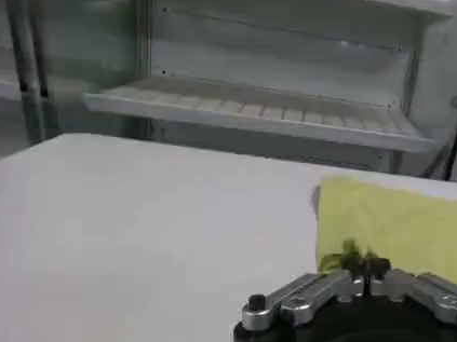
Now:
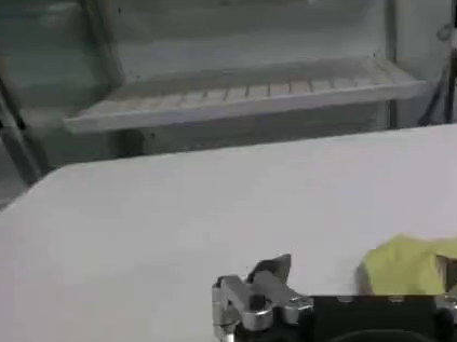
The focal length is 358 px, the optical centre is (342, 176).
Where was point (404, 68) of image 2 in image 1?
[414, 124]
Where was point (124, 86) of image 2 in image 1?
[149, 78]
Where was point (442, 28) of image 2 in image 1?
[456, 97]
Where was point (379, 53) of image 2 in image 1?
[394, 105]
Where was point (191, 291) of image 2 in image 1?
[163, 272]
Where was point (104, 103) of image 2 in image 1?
[126, 88]
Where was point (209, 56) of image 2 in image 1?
[235, 70]
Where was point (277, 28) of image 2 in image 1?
[305, 60]
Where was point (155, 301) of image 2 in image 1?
[126, 272]
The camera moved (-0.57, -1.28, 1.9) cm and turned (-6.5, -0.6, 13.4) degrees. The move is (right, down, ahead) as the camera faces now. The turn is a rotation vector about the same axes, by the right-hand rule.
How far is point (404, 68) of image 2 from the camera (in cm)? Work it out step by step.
Match in image 1: (414, 124)
Lens distortion: small
Without the rotation = (414, 124) rotated by (6.5, 0.6, -13.4) degrees = (401, 66)
Shift in x = 401 - 404 = -3 px, too small to triangulate
Estimated depth: about 110.1 cm
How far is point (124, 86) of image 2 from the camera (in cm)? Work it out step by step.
Match in image 1: (149, 78)
Lens distortion: small
Without the rotation = (149, 78) rotated by (6.5, 0.6, -13.4) degrees = (125, 83)
Shift in y = 83 - 86 = -3 px, too small to triangulate
Estimated depth: about 108.2 cm
